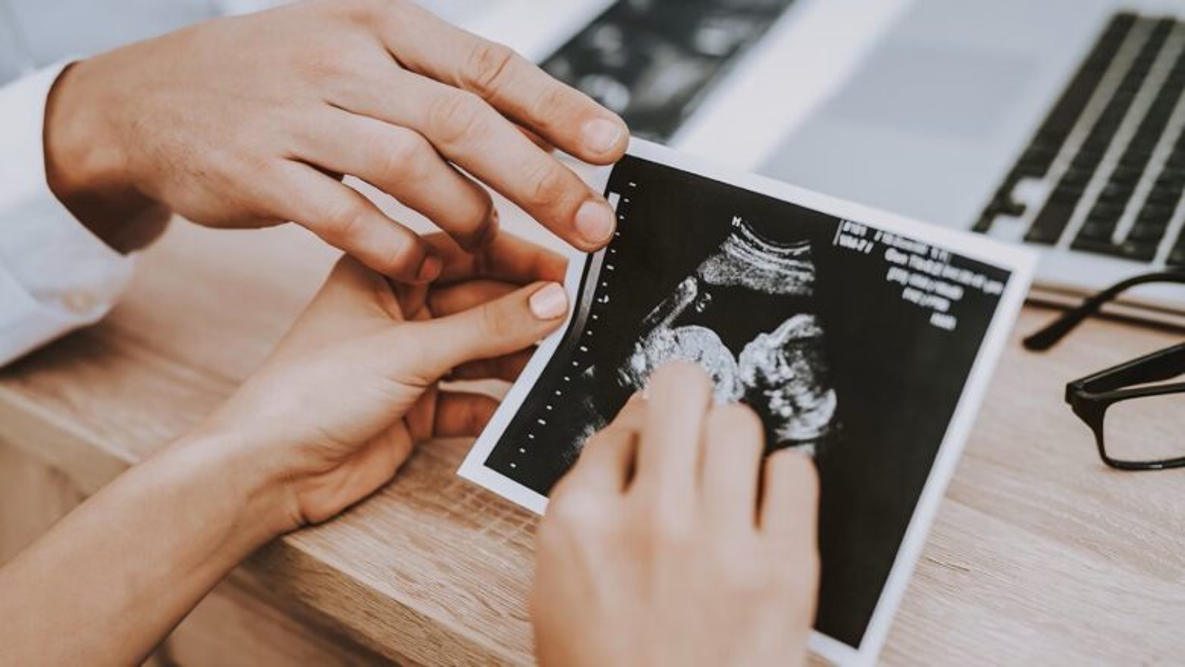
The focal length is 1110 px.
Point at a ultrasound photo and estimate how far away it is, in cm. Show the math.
Position in the image: (772, 351)
Opposite edges: (581, 287), (950, 415)
Apparent size = sqrt((950 - 581)**2 + (415 - 287)**2) = 391 px
Physical size ~ 10.5 cm
Distance from the camera = focal length * physical size / apparent size = 1110 * 10.5 / 391 = 29.8 cm
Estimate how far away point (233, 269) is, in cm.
43.4
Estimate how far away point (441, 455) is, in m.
0.350
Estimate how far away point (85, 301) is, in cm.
40.2
